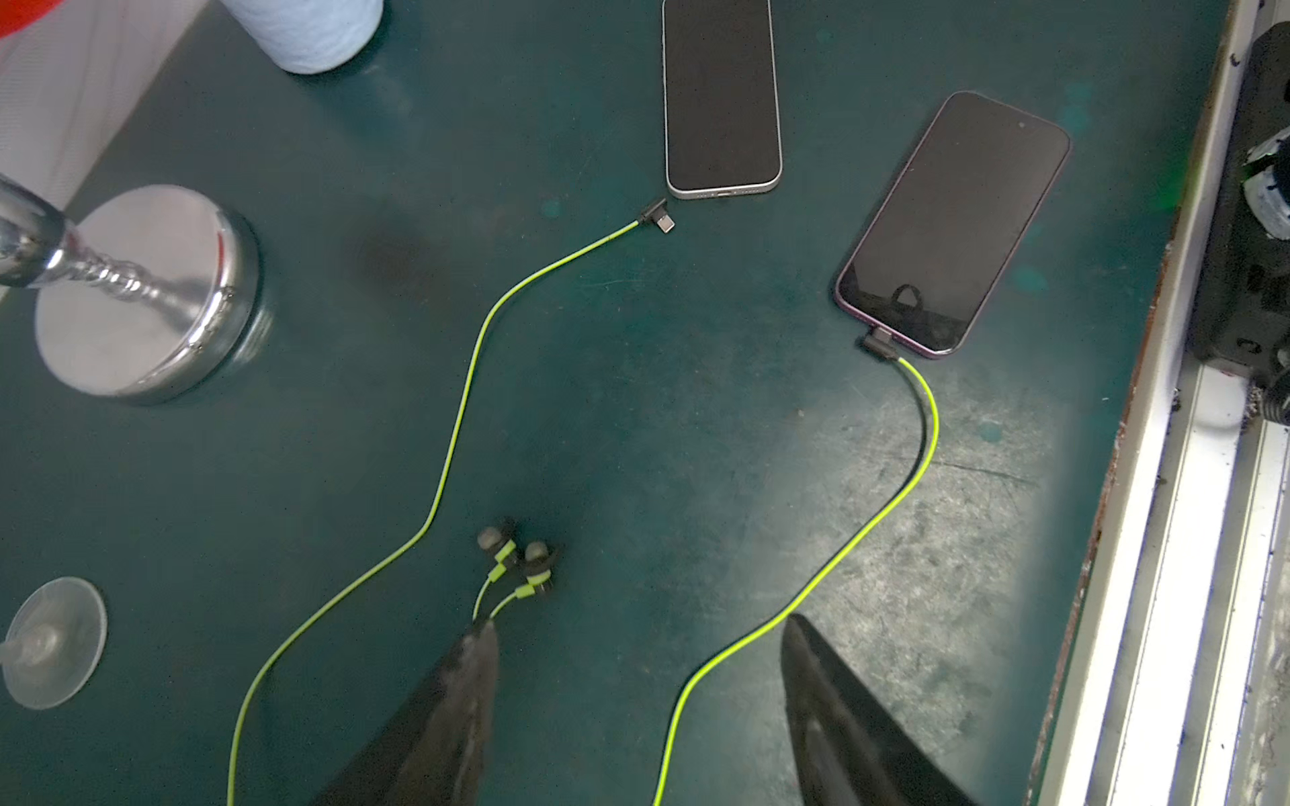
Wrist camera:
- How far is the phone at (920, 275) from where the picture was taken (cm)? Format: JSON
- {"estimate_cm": 25.1}
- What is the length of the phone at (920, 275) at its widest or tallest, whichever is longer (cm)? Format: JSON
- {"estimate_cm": 15.1}
